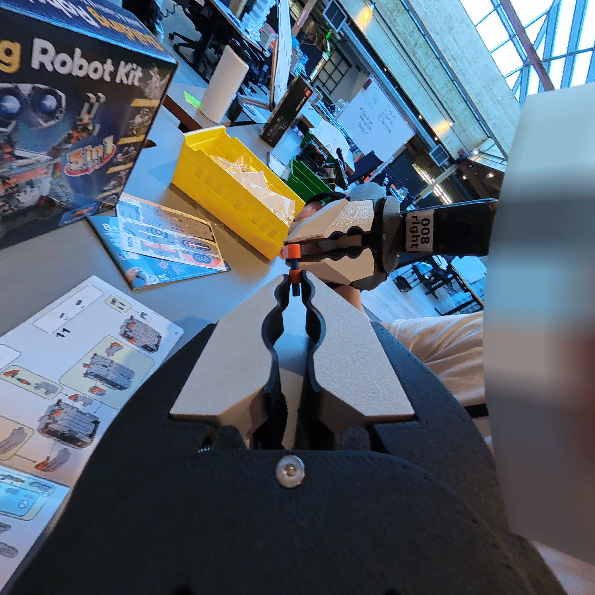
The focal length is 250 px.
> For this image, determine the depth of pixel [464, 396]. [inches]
~12.5 in
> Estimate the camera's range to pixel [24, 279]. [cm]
~26.0 cm
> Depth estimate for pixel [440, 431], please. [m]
~0.061 m
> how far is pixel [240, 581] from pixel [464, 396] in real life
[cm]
~36.5 cm
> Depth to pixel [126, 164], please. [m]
~0.327 m
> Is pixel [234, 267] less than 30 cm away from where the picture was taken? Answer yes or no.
No
